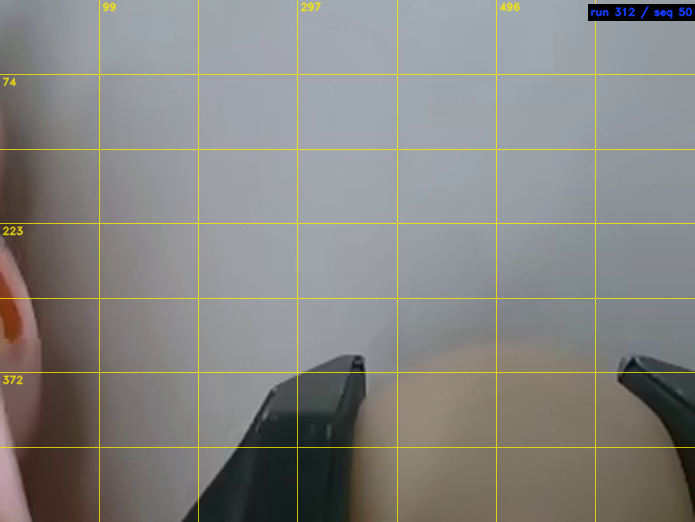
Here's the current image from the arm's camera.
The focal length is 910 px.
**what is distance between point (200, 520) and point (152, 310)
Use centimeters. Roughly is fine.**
6 cm

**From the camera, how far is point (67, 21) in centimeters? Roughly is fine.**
16 cm

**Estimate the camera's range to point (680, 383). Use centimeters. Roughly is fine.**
9 cm

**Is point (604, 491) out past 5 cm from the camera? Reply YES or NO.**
YES

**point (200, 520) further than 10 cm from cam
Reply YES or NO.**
NO

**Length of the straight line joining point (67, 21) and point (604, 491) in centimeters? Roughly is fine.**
13 cm

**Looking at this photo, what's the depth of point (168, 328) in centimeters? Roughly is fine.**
13 cm

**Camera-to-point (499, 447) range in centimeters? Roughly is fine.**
7 cm

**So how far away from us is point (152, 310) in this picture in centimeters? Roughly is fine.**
13 cm

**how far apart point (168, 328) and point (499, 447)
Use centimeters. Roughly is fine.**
7 cm

